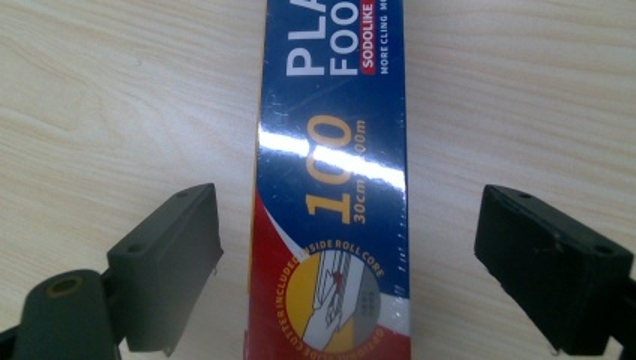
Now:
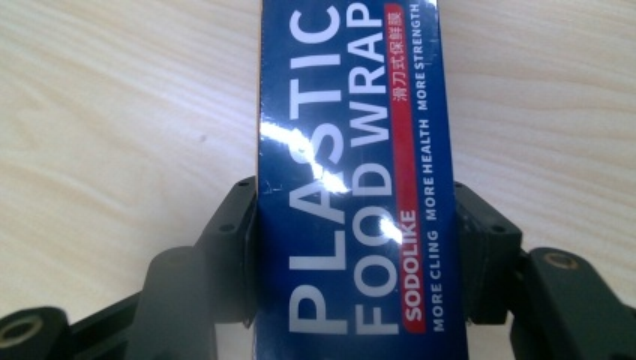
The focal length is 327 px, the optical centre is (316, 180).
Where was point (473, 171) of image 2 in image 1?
hidden
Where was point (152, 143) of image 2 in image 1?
[90, 71]
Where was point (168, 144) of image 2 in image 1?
[106, 71]
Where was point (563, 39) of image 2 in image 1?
out of view
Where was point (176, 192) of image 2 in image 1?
[114, 113]
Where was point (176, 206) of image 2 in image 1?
[115, 125]
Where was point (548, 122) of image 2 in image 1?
[441, 23]
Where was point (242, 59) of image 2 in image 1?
out of view
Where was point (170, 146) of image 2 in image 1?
[107, 72]
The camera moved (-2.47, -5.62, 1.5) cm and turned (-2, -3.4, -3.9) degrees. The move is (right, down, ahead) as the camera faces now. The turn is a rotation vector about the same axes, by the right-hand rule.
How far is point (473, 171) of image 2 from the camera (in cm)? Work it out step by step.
Same point in image 1: hidden, so can't triangulate
Depth by eye ≈ 14.9 cm
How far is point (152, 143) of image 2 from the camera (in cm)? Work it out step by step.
Same point in image 1: (90, 71)
Lens distortion: small
With the camera's turn undone = (90, 71) rotated by (2, 3.4, 3.9) degrees = (123, 48)
Shift in y = 48 − 143 = -95 px
Pixels from centre = 48 − 180 = -132 px
Depth = (focal length × move down − pixels from centre × move ahead) / shift = (327 × (-5.62) − (-132) × 1.5) / (-95) = (-1837.74 − (-198)) / (-95) = -1639.74 / (-95) = 17.3 cm
